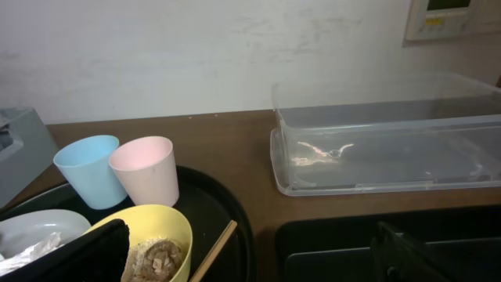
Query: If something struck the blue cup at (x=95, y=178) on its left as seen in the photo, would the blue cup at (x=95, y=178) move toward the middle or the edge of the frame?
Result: the middle
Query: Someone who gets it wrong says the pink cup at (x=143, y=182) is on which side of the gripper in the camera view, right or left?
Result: right
